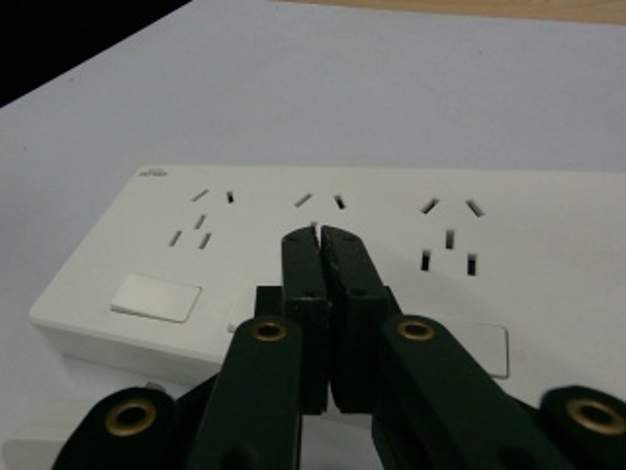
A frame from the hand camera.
Input: Which is closer to where the photo was taken from, the spot at pixel (609, 57) or the spot at pixel (87, 247)?
Output: The spot at pixel (87, 247).
Input: How far from the spot at pixel (87, 247) is the spot at pixel (345, 75)?
Output: 7.3 inches.
Input: What's the distance from my viewpoint to the spot at pixel (345, 75)?
Output: 10.6 inches.
Input: Is it the case that the spot at pixel (521, 196) is closer to the camera than the spot at pixel (145, 87)? Reply YES or NO.
Output: YES.
Input: Length of the straight line joining the spot at pixel (145, 87) and the spot at pixel (609, 57)?
Output: 11.5 inches.
Input: What distance is the spot at pixel (90, 71) from the camera at?
Output: 14.2 inches.
Input: Tell me how far into the scene the spot at pixel (75, 91) sits, measured from the camera.
Output: 13.2 inches.
